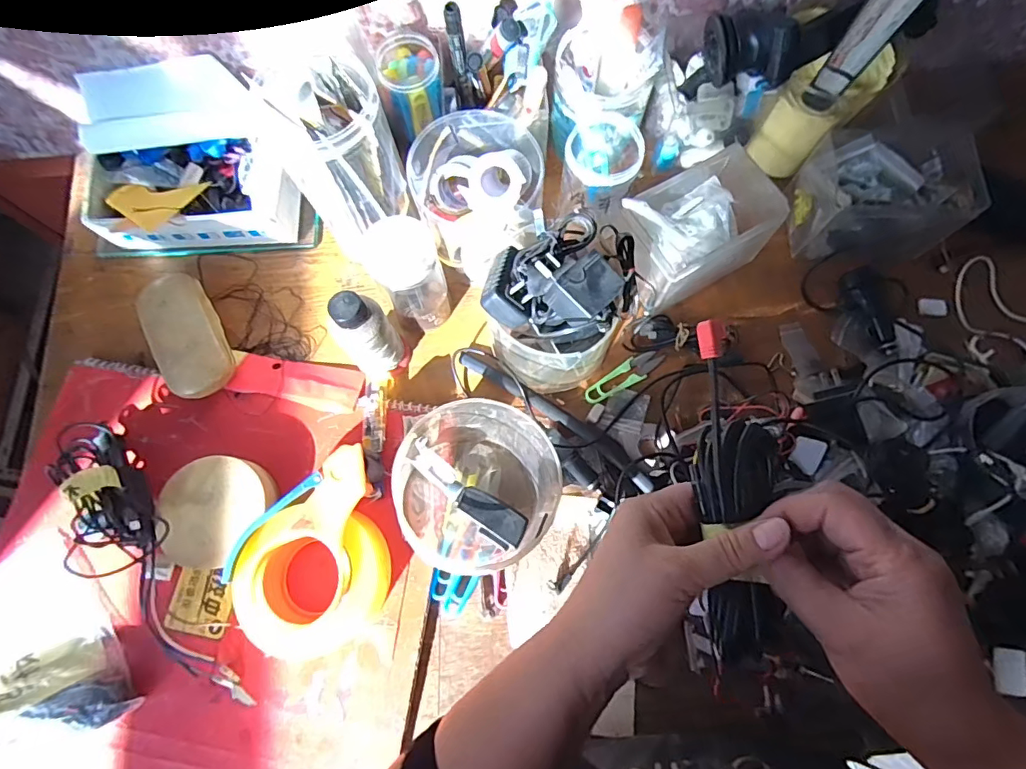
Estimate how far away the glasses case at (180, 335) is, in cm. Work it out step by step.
Opposite edges: (160, 276), (212, 394)
Physical size ≈ 13.5 cm
Apparent size = √((212 − 160)² + (394 − 276)²) = 129 px
Focal length ≈ 500 px
Depth = focal length × physical size ÷ apparent size = 500 × 13.5 ÷ 129 = 52.3 cm
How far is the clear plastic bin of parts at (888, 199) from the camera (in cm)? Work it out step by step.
Opposite edges: (792, 192), (988, 192)
Physical size ≈ 20.4 cm
Apparent size = 988 − 792 = 196 px
Depth = focal length × physical size ÷ apparent size = 500 × 20.4 ÷ 196 = 52.0 cm
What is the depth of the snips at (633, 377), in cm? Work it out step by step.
Opposite edges: (583, 396), (664, 354)
Physical size ≈ 9.5 cm
Apparent size = √((664 − 583)² + (396 − 354)²) = 91 px
Depth = focal length × physical size ÷ apparent size = 500 × 9.5 ÷ 91 = 52.2 cm
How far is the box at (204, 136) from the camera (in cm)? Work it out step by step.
Opposite edges: (85, 196), (302, 197)
Physical size ≈ 24.0 cm
Apparent size = √((302 − 85)² + (197 − 196)²) = 217 px
Depth = focal length × physical size ÷ apparent size = 500 × 24.0 ÷ 217 = 55.3 cm
